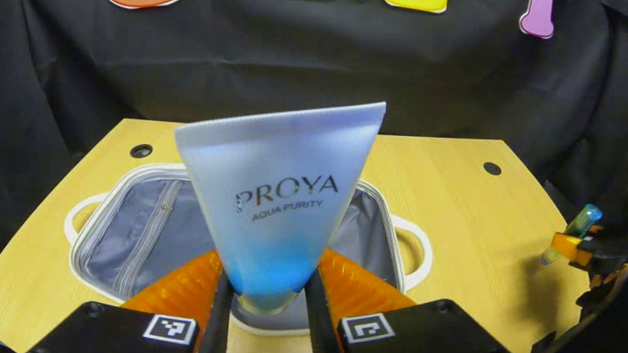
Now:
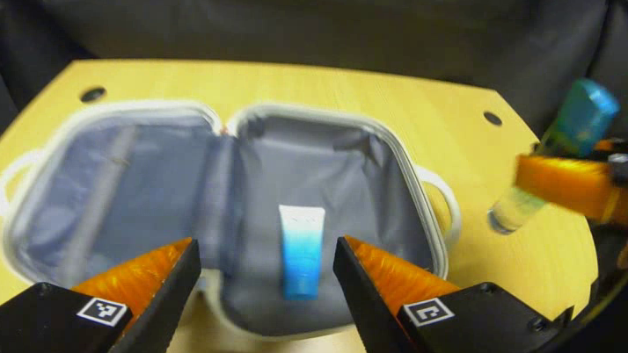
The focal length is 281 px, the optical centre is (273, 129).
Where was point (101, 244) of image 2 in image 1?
[150, 264]
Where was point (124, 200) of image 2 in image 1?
[168, 236]
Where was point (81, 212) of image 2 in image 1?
[135, 241]
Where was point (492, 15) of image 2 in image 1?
[489, 68]
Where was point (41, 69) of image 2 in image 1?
[94, 123]
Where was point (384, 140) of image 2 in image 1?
[373, 197]
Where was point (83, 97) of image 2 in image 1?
[132, 152]
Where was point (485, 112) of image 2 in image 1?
[486, 163]
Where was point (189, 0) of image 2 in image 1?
[221, 74]
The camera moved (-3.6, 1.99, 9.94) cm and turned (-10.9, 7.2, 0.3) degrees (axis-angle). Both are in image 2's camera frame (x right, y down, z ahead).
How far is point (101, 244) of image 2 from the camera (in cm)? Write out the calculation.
In image 1: (150, 264)
Lens distortion: too large to triangulate
Depth: about 20.5 cm
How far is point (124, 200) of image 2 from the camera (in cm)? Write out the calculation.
In image 1: (168, 236)
Lens distortion: too large to triangulate
Depth: about 24.9 cm
